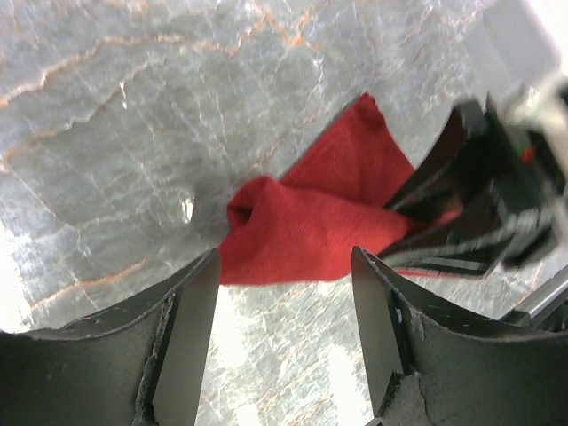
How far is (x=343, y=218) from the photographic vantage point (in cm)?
19.8

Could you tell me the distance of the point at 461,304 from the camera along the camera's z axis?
1.144 ft

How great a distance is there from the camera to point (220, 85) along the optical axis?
7.93 inches

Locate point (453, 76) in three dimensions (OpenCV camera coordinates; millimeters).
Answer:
(154, -129, 323)

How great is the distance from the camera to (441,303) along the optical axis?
8.7cm

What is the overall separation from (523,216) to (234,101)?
0.159 m

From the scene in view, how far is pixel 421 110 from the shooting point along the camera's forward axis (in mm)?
300

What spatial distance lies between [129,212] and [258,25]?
0.446 ft

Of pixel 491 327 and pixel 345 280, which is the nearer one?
pixel 491 327

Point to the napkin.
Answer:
[302,226]

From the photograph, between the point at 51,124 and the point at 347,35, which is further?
the point at 347,35

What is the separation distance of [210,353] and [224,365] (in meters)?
0.013

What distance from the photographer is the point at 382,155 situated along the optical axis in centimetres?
26.7

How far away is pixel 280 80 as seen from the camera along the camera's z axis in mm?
223

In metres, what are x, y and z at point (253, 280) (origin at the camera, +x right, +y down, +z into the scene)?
(-0.019, 0.034, 0.181)

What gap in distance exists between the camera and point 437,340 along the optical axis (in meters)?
0.064

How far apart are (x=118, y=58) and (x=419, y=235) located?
18.8 cm

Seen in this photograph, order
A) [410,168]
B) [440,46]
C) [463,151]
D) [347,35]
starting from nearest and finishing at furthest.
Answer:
[463,151], [347,35], [410,168], [440,46]
